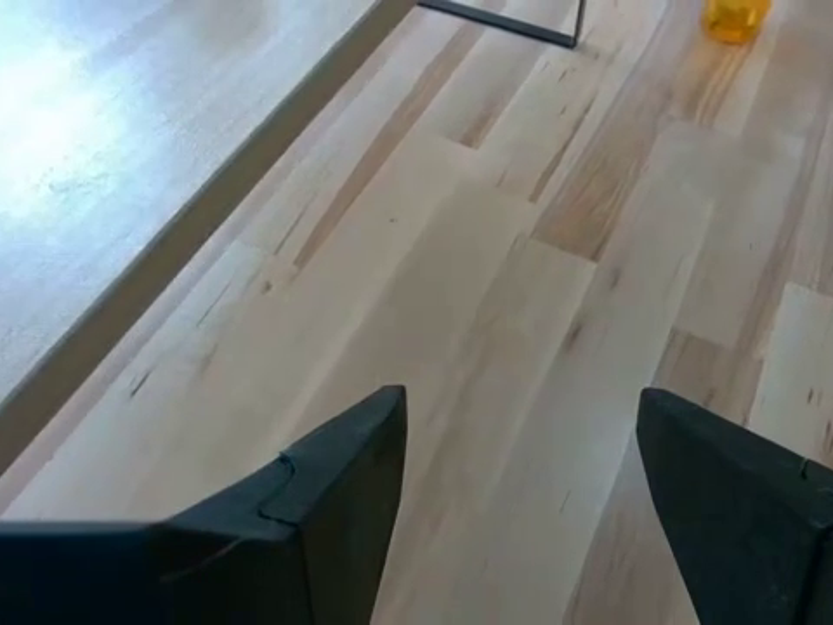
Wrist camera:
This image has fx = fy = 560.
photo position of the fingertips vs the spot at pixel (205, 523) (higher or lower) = higher
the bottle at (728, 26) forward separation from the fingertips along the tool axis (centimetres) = 31.4
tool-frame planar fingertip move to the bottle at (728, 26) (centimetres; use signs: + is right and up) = 15.0, 11.0
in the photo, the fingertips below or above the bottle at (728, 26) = below
